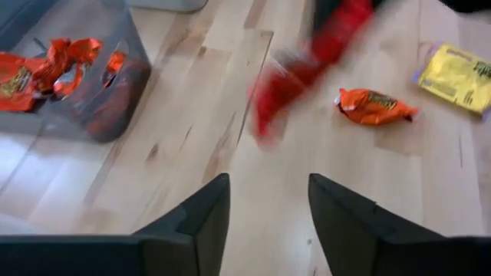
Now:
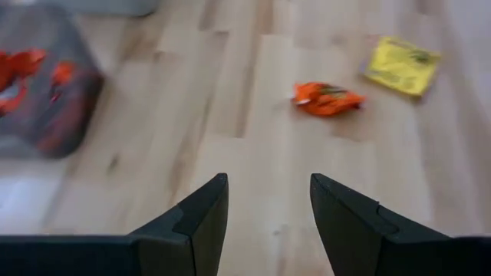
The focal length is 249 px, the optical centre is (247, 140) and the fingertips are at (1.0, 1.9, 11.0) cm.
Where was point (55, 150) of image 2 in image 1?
[102, 134]
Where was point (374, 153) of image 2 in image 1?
[423, 168]
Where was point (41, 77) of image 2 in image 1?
[96, 64]
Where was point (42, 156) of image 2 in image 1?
[90, 139]
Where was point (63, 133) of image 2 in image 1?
[110, 118]
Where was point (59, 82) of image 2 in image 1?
[111, 70]
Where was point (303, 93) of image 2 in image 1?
[348, 99]
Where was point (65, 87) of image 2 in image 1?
[116, 75]
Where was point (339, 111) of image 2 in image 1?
[387, 121]
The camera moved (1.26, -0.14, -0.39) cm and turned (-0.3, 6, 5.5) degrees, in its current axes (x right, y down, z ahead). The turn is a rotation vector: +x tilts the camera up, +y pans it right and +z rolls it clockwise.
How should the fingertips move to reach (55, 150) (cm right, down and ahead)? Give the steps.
In image 1: (102, 134)
Lens distortion: small
Corrected for the turn = (102, 134) rotated by (0.3, -6, -5.5) degrees = (65, 148)
Shift in x = 65 - 55 = 10 px
Pixels from centre = 65 - 247 = -182 px
Depth = (focal length · move right - pixels from centre · move ahead) / shift = (249 · 1.26 - (-182) · (-0.39)) / 10 = (313.74 - 70.98) / 10 = 242.76 / 10 = 24.3 cm
Right of the camera ≈ -19.0 cm
Down from the camera ≈ 1.0 cm
Offset = (right, down, depth) - fingertips = (-19.0, 1.0, 24.3) - (1.0, 1.9, 11.0) = (-20.0, -0.9, 13.3) cm
Between the fingers? no
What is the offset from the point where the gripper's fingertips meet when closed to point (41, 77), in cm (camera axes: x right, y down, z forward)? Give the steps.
In image 1: (96, 64)
Lens distortion: small, but the parallax is too slight for a reliable depth
Depth by eye ≈ 20.2 cm
Right of the camera ≈ -17.0 cm
Down from the camera ≈ -5.2 cm
Offset = (right, down, depth) - fingertips = (-17.0, -5.2, 20.2) - (1.0, 1.9, 11.0) = (-18.0, -7.1, 9.2) cm
Between the fingers? no
